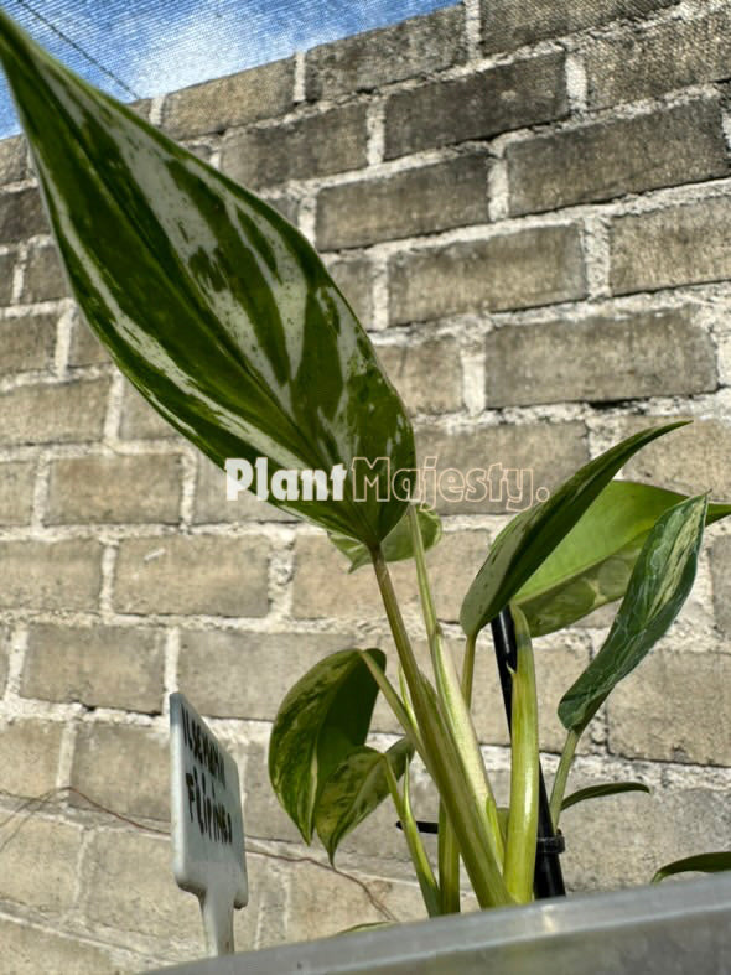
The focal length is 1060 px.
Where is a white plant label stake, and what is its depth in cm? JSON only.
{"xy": [207, 824], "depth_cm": 30.4}
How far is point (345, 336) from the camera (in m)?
0.29
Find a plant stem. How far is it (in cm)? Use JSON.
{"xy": [444, 760], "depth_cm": 32.7}
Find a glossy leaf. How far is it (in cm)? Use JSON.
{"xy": [641, 608], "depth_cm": 35.5}
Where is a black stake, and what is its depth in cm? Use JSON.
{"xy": [545, 825], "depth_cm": 36.0}
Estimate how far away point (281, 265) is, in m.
0.28
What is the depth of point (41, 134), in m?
0.26
